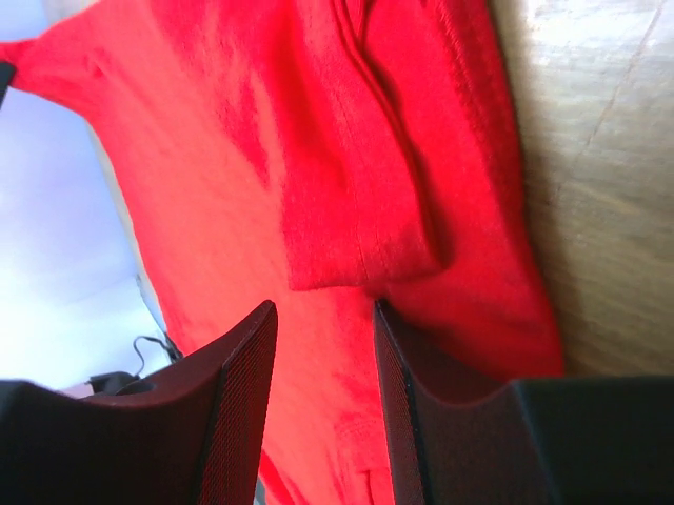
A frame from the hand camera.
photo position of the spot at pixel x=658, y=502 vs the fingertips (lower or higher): Lower.
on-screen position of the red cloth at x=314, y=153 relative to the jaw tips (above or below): Above.
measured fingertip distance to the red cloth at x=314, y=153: 56 mm.
